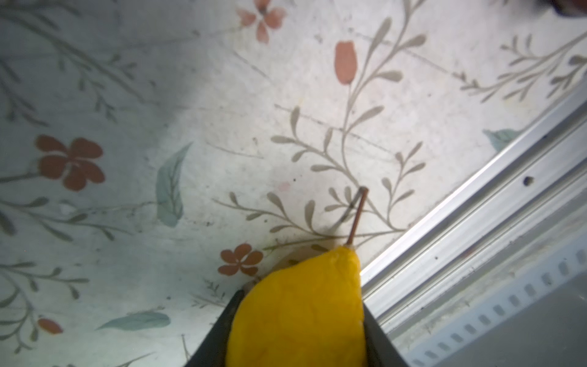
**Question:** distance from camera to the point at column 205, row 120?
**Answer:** 6.4 cm

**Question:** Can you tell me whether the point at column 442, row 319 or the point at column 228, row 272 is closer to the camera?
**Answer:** The point at column 228, row 272

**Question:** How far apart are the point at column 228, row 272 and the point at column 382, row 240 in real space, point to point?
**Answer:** 7.1 cm

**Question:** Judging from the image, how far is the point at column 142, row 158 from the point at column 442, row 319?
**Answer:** 17.6 cm

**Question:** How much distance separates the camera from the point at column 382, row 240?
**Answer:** 9.6 cm

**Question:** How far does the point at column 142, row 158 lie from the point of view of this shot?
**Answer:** 6.6 cm

